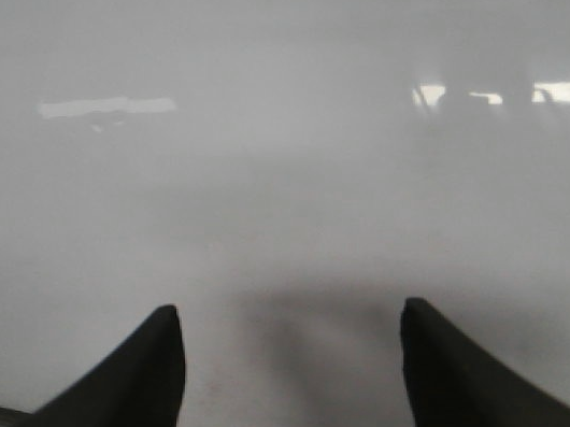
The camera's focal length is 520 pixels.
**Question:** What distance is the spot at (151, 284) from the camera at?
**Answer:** Around 20.2 centimeters

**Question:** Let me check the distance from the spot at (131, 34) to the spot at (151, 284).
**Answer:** Around 9.1 centimeters

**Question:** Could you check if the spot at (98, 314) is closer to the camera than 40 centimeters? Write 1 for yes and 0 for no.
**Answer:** 1

